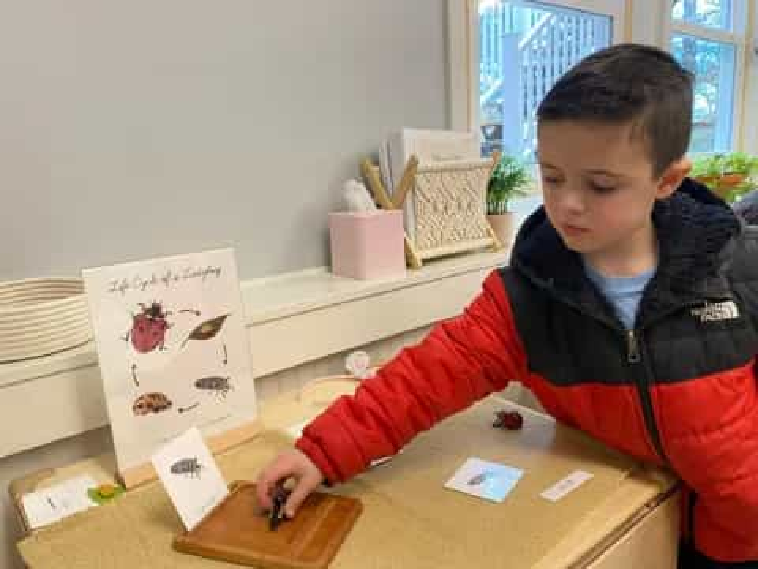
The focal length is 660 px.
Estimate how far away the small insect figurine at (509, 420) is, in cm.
104.3
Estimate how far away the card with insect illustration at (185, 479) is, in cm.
80.2
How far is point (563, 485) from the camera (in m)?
0.853
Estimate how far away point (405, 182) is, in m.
1.399
